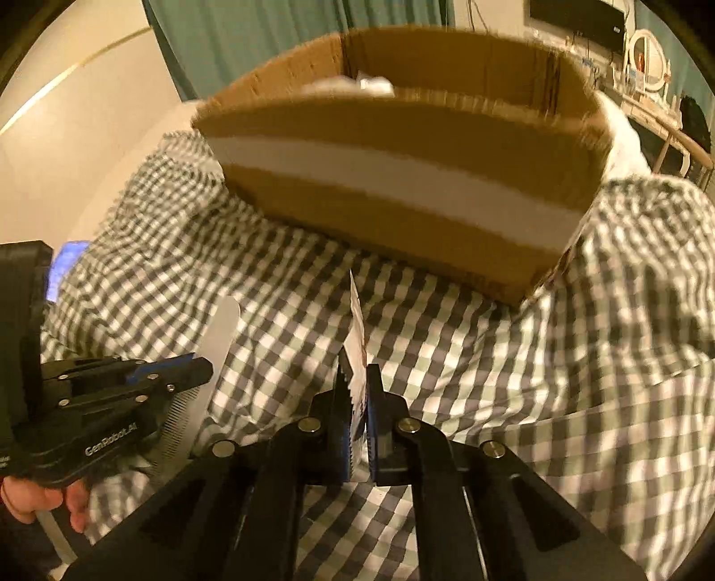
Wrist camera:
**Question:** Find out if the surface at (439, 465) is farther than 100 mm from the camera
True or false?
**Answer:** false

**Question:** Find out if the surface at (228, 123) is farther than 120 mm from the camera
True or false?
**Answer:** true

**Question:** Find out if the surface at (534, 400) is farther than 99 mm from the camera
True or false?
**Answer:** true

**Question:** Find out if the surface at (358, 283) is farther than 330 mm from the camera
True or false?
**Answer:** false

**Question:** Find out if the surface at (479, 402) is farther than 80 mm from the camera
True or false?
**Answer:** true

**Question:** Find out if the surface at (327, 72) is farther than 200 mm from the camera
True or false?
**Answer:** true

